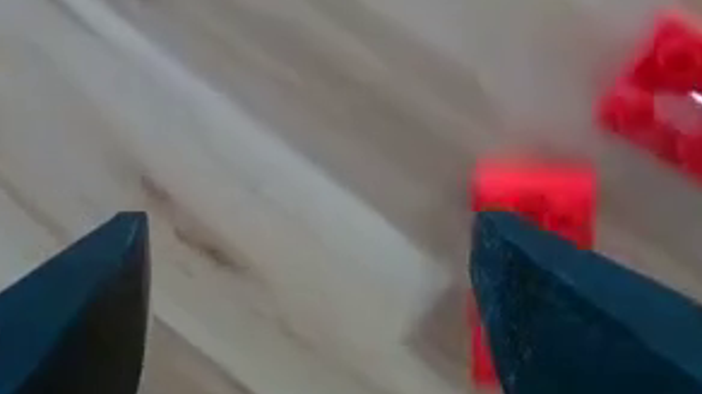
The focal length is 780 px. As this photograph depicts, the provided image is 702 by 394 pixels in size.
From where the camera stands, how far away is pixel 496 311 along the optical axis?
0.102 metres

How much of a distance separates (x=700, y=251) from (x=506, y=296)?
0.153 meters

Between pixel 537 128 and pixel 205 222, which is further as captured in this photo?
pixel 205 222

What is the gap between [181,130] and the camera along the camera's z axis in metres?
0.265

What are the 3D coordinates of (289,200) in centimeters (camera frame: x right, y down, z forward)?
(-2.1, 0.1, 26.2)

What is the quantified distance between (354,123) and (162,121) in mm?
69

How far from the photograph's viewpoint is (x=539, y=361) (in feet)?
0.302

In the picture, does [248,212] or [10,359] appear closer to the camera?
[10,359]

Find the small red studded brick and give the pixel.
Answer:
(532, 203)

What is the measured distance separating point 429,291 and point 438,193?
0.034m

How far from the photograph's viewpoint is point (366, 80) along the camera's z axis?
0.241 m

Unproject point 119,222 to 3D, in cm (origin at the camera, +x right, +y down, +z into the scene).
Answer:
(-3.1, 0.3, 10.2)

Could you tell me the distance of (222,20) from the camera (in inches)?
9.71

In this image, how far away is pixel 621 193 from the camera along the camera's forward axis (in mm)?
232

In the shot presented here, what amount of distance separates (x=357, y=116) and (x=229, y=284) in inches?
3.15

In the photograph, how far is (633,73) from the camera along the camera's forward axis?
20.7 centimetres

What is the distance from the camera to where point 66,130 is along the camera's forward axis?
278mm

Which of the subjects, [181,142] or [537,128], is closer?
[537,128]
